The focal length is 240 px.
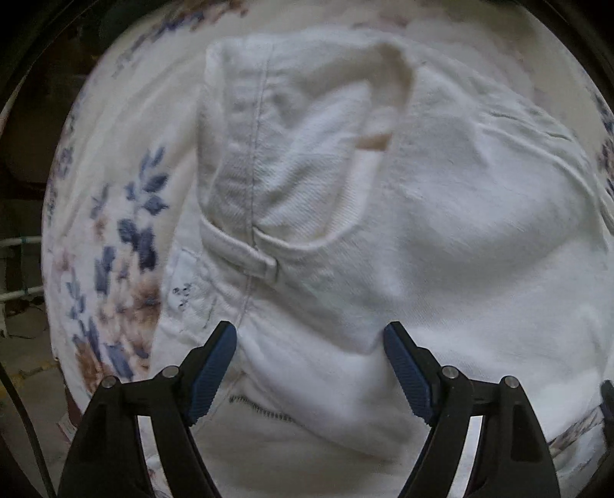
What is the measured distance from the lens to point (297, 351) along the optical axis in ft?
0.390

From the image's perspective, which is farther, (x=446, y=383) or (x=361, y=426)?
(x=361, y=426)

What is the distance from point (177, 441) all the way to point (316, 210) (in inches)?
4.24

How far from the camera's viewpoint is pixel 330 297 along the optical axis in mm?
114

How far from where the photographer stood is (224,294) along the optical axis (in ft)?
0.427

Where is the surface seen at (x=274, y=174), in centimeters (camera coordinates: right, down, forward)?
(-1.7, -4.4, 11.2)

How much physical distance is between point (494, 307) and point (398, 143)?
0.109m

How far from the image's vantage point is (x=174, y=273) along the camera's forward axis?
139mm

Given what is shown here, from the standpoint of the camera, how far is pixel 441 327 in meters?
0.108

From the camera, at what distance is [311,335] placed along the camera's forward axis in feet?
0.394

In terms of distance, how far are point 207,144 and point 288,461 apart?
217 mm

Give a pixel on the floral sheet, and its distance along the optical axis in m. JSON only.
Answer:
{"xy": [127, 238], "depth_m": 0.158}

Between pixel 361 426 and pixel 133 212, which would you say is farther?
pixel 133 212

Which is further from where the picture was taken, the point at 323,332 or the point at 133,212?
the point at 133,212

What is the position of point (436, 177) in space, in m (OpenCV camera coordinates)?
(0.064, -0.042, 0.101)

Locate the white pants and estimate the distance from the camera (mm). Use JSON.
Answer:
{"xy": [384, 215], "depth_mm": 107}

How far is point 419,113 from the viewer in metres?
0.097

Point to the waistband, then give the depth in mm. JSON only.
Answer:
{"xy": [246, 253], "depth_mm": 120}

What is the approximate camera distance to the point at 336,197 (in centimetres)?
11.3
